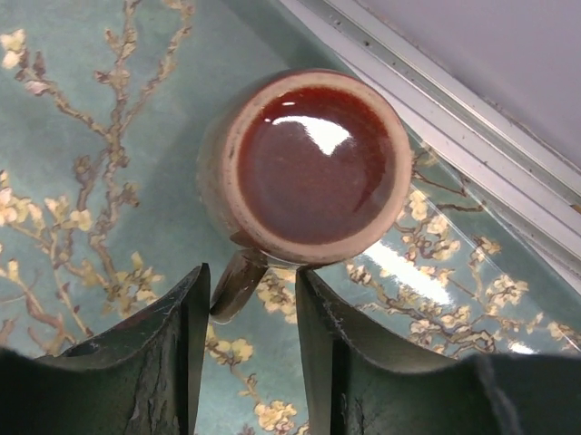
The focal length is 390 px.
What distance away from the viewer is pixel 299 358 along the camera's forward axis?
181 millimetres

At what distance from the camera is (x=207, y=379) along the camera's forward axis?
17.7 cm

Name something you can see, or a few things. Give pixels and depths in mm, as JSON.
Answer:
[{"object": "mug", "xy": [314, 163], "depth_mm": 101}, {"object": "flowered mat", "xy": [14, 136], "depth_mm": 157}]

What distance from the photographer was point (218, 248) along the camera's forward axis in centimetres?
17.1

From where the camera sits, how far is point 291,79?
0.095m

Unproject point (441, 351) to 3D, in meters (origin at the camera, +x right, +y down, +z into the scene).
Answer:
(0.071, 0.063, 0.189)

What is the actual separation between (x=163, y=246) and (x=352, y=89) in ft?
0.359

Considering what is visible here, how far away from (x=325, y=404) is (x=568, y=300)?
158 mm

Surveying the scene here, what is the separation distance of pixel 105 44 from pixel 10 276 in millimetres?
108

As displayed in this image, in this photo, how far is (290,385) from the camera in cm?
18.2

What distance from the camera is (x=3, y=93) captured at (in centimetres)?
15.4

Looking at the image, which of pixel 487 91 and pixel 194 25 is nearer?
pixel 194 25

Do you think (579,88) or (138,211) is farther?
(579,88)

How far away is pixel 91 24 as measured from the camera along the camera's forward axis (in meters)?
0.155

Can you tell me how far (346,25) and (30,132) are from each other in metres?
0.146

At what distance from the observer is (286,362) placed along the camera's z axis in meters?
0.181

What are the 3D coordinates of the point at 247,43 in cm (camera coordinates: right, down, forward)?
(-1.8, -7.3, 16.3)

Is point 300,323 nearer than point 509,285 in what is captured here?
Yes
